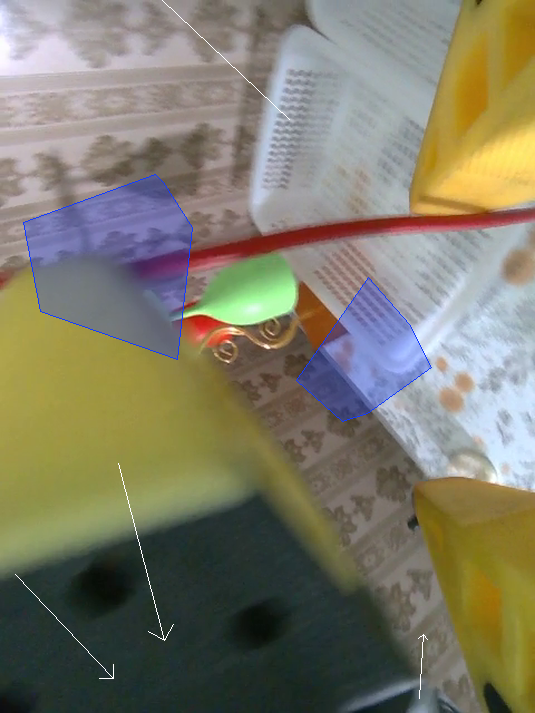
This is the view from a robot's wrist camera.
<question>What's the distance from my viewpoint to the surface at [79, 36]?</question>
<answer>42.7 cm</answer>
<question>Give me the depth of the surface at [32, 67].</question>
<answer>42.4 cm</answer>
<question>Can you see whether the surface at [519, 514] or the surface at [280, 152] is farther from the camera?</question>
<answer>The surface at [280, 152]</answer>
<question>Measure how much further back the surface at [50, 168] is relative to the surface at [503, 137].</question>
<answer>44.4 cm</answer>
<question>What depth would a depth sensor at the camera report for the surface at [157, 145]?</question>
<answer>56.4 cm</answer>
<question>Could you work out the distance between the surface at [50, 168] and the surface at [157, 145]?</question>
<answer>13.7 cm</answer>
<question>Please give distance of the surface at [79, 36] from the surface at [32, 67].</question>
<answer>5.6 cm</answer>
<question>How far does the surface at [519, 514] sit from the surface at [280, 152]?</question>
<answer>60.5 cm</answer>
